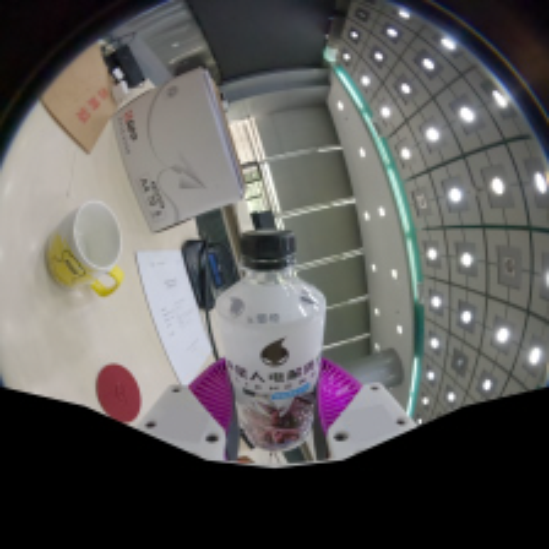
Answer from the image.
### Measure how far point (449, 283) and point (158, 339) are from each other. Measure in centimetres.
Roughly 304.0 centimetres

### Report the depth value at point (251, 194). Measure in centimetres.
Roughly 451.4 centimetres

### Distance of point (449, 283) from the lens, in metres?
Roughly 2.087 metres

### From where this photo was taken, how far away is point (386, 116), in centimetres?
Roughly 216.7 centimetres

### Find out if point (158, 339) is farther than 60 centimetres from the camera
Nope

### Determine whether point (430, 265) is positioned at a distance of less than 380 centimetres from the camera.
Yep

